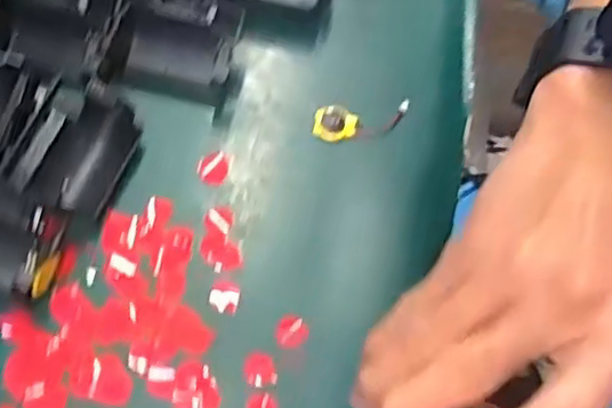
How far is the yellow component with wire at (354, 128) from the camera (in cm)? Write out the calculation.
Endpoints: (311, 125), (405, 118)
Physical size ≈ 5.5 cm
Size in pixels = √((405 - 311)² + (125 - 118)²) = 94 px
Focal length ≈ 750 px
Depth = focal length × physical size / size in pixels = 750 × 5.5 / 94 = 43.9 cm
